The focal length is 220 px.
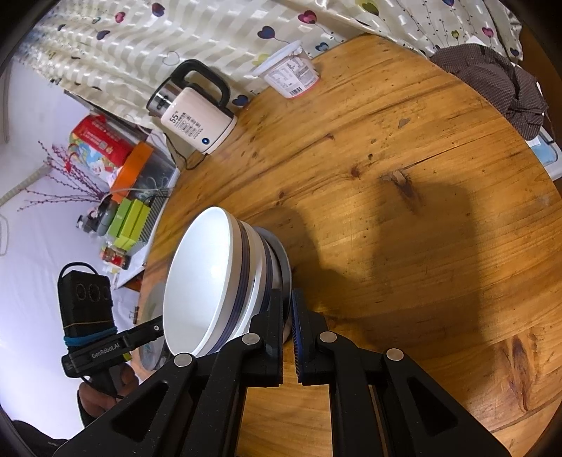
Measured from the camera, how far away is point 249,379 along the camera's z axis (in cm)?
6.6

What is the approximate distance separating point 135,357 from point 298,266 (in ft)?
1.603

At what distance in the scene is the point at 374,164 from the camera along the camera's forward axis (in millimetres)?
174

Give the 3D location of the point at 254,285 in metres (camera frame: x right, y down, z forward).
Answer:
(-0.015, 0.026, 0.120)

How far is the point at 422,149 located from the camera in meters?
0.145

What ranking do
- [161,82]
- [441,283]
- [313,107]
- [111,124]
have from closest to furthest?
[441,283], [313,107], [161,82], [111,124]

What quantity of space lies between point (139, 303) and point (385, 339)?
59.3cm

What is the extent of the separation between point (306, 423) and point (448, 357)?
107 millimetres

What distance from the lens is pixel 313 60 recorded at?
1.376ft

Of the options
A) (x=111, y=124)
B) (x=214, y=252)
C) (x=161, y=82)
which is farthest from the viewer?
(x=111, y=124)

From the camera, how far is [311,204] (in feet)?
0.679

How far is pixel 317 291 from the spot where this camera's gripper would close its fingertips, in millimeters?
44

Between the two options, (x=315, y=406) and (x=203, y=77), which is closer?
(x=315, y=406)

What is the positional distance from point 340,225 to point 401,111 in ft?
0.482

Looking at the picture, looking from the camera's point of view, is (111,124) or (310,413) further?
(111,124)

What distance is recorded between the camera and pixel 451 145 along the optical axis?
4.92 inches

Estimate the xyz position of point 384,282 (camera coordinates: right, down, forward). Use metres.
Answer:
(0.070, 0.029, 0.131)

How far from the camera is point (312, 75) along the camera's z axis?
1.033 ft

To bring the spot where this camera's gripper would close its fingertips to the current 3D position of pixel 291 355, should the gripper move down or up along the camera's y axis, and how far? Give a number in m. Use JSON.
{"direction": "down", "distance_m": 0.055}

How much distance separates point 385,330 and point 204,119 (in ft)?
1.863

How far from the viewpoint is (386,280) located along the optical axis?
0.130 meters

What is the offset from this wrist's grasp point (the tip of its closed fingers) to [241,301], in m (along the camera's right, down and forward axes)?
(-0.022, -0.002, -0.017)

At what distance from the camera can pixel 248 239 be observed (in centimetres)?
12.9

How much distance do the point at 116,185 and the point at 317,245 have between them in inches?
34.05

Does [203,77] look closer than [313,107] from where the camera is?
No

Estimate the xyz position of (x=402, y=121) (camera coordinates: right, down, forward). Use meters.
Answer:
(0.123, -0.118, 0.169)

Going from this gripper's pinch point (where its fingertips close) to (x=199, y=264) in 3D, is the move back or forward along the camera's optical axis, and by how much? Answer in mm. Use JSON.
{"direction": "forward", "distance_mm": 44}
